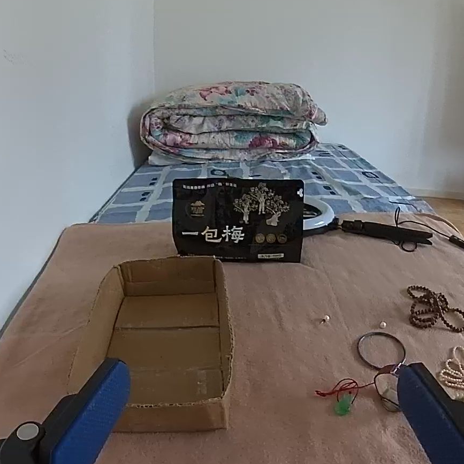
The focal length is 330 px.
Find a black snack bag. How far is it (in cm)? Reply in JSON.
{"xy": [251, 220], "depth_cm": 58.7}
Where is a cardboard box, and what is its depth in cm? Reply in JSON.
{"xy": [158, 317], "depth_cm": 46.5}
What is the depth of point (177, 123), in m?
1.175
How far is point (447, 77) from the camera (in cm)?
154.9
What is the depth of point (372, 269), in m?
0.595
